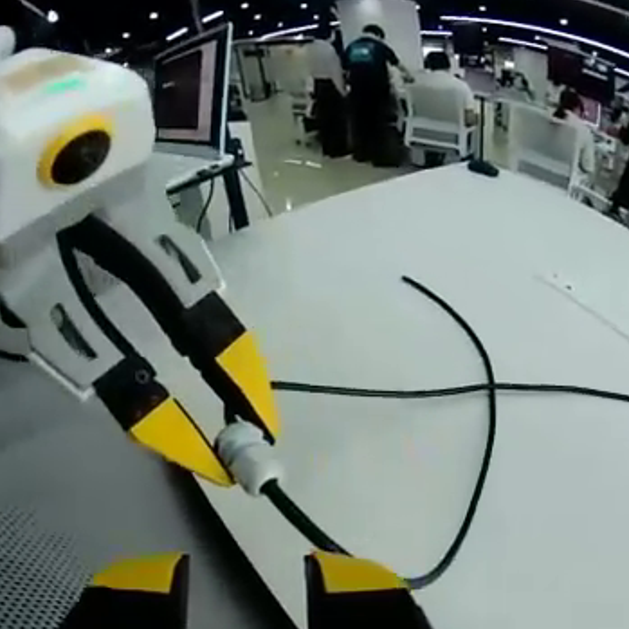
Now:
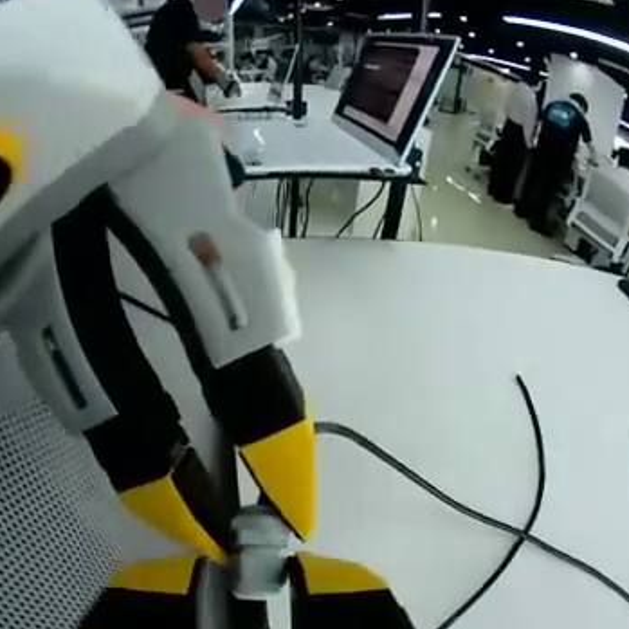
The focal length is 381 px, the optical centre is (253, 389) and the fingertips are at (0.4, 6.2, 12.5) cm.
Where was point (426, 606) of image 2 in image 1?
[439, 507]
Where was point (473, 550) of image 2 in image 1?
[450, 421]
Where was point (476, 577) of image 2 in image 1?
[475, 442]
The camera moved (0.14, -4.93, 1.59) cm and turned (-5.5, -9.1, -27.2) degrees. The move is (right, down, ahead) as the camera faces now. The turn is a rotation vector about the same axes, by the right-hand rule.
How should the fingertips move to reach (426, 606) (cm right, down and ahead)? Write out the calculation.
In image 1: (439, 507)
Lens distortion: too large to triangulate
Depth ≈ 24.7 cm
Right of the camera ≈ 13.9 cm
Down from the camera ≈ 17.4 cm
From the fingertips = (right, down, depth) − fingertips = (13.9, 17.4, 24.7) − (0.4, 6.2, 12.5) = (13.5, 11.2, 12.2) cm
Is that point where the fingertips would close? no
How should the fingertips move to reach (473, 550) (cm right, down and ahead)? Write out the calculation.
In image 1: (450, 421)
Lens distortion: too large to triangulate
Depth ≈ 27.4 cm
Right of the camera ≈ 19.4 cm
Down from the camera ≈ 14.2 cm
From the fingertips = (right, down, depth) − fingertips = (19.4, 14.2, 27.4) − (0.4, 6.2, 12.5) = (19.0, 8.0, 14.9) cm
Is that point where the fingertips would close? no
